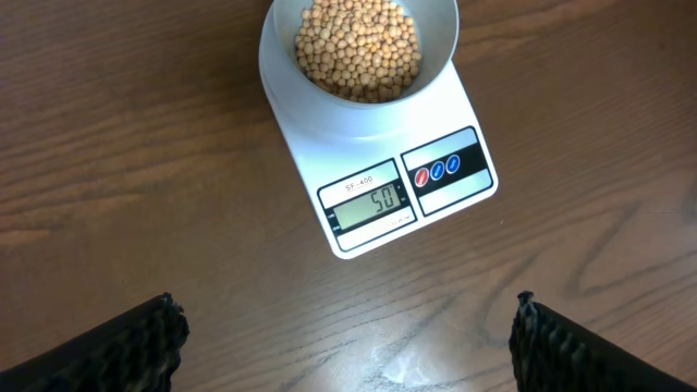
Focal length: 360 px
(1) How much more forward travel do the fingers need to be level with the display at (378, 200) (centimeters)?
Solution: 18.4 cm.
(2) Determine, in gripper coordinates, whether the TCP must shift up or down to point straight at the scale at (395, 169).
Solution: Down.
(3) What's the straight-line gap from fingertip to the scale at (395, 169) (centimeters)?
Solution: 20.1 cm.
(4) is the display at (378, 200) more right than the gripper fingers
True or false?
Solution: True.
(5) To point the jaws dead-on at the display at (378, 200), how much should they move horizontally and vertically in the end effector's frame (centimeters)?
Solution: 2.2 cm to the right, 5.7 cm down.
